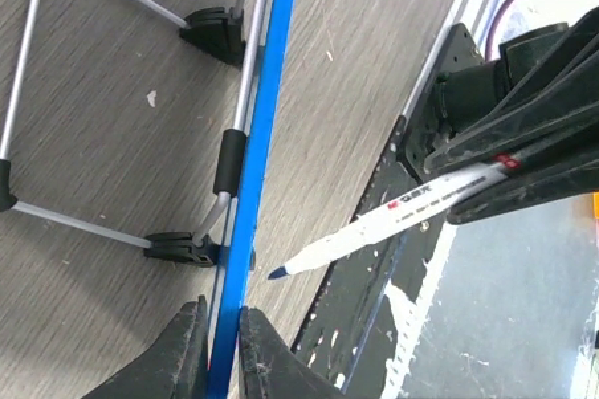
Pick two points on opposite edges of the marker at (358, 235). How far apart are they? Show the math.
Physical size ≈ 8.5 cm
Opposite edges: (271, 279), (513, 158)
Size in pixels = √((513 - 271)² + (279 - 158)²) = 271 px
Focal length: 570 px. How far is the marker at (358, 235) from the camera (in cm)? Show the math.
Depth = focal length · physical size / size in pixels = 570 · 8.5 / 271 = 17.9 cm
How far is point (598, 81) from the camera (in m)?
0.147
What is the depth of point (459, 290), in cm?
57.4
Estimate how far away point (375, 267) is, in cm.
49.0
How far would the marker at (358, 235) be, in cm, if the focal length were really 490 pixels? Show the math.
Depth = focal length · physical size / size in pixels = 490 · 8.5 / 271 = 15.4 cm
